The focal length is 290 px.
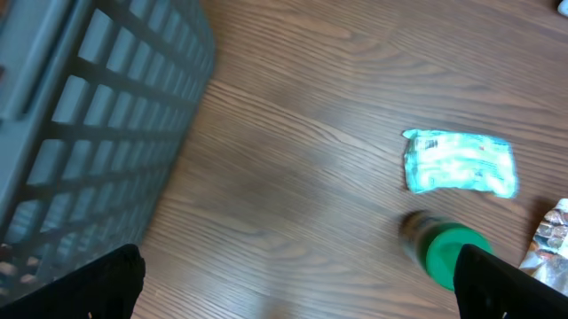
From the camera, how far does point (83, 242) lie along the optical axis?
224 mm

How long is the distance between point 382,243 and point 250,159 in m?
0.205

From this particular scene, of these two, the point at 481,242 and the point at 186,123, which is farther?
the point at 186,123

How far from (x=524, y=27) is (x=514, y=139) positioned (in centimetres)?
13.9

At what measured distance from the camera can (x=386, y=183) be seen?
37.3 cm

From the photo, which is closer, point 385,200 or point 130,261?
point 130,261

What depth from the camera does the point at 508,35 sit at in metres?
0.356

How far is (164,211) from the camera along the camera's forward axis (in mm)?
397

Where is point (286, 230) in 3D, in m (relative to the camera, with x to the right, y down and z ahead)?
(0.002, 0.094, 0.385)

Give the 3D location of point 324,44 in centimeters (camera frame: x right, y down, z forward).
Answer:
(5.1, -15.0, 37.3)

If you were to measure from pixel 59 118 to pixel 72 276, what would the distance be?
11.0cm

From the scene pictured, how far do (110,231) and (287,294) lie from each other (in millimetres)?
236

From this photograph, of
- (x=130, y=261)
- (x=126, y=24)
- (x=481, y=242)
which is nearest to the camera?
(x=130, y=261)

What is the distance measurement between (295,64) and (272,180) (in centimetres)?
15.6

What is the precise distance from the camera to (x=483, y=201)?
0.364 m

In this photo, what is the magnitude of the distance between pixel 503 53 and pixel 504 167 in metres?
0.148

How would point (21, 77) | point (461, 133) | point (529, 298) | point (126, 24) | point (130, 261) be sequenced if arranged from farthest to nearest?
point (461, 133) → point (126, 24) → point (21, 77) → point (130, 261) → point (529, 298)

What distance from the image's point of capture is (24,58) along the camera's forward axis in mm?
119

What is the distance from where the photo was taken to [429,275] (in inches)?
11.48

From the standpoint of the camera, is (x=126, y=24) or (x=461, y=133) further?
(x=461, y=133)

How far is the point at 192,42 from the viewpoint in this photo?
267 mm

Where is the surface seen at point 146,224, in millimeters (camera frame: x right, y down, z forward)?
(-181, 85, 377)

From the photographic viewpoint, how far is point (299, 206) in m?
0.382
